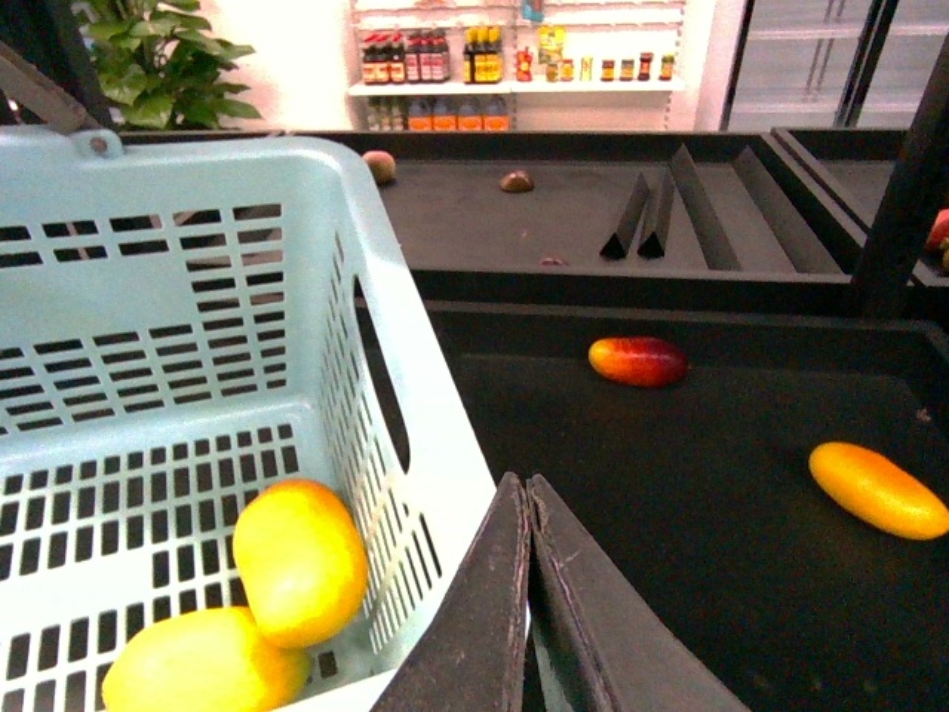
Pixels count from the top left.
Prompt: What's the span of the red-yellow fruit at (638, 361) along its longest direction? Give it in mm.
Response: 122 mm

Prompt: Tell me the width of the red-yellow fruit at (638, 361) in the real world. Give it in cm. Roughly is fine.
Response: 7 cm

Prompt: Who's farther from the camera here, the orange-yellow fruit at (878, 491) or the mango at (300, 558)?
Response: the orange-yellow fruit

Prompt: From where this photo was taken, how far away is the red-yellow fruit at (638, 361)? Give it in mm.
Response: 747 mm

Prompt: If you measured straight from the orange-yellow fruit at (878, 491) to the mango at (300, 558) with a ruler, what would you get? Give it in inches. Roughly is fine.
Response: 21 in

